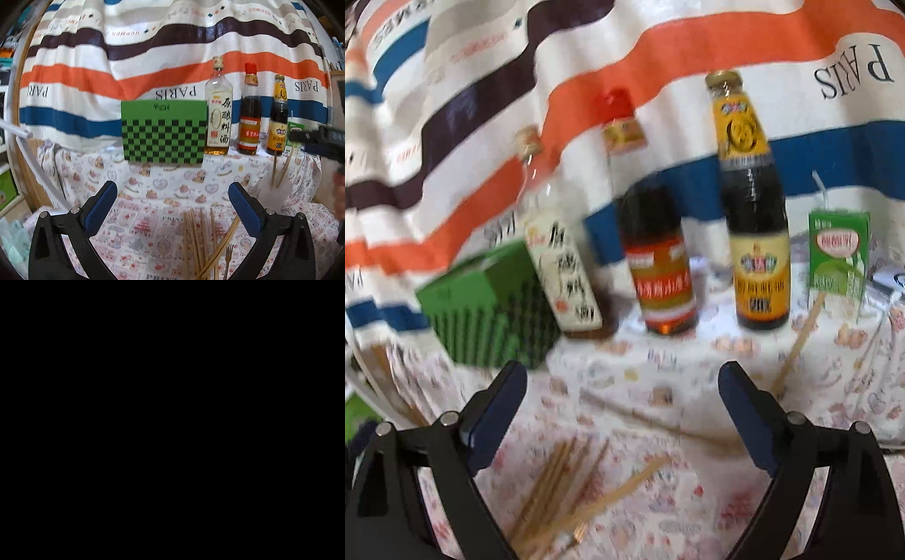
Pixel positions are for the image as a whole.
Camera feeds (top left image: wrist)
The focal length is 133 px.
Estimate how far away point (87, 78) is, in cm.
25.4
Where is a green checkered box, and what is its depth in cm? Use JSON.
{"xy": [164, 131], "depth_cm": 25.7}
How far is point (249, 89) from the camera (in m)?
0.287
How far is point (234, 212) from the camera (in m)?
0.296
